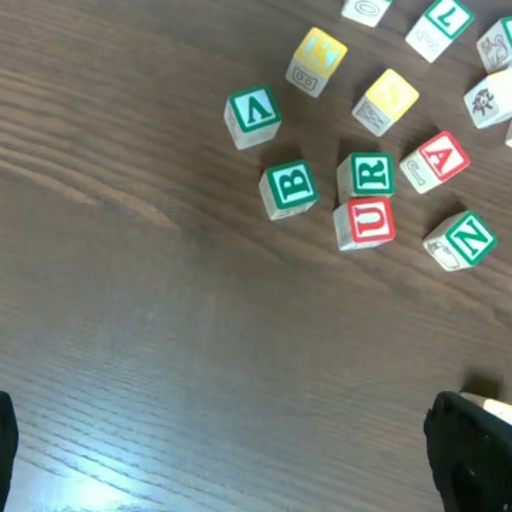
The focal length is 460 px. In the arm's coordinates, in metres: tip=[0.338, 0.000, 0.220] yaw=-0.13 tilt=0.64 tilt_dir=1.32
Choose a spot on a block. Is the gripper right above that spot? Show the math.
Block: at (320, 54)
Going straight down, the gripper lands at: (185, 363)
Gap right in the picture ≈ 0.090 m
Gap up in the picture ≈ 0.217 m
Picture right, in the arm's axes = (cos(yaw), sin(yaw)) = (cos(-0.13), sin(-0.13)) = (0.992, -0.130)
Picture up, in the arm's axes = (-sin(yaw), cos(yaw)) = (0.130, 0.992)
Move = gap right · picture right + gap up · picture up = 0.090 · (0.992, -0.130) + 0.217 · (0.130, 0.992) = (0.117, 0.204) m
Goal = tip + move = (0.338, 0.000) + (0.117, 0.204) = (0.455, 0.204) m
Length of the move = √(0.117² + 0.204²) = 0.235 m
Lined up (within 0.02 m)? 0.235 ≥ 0.02, so no
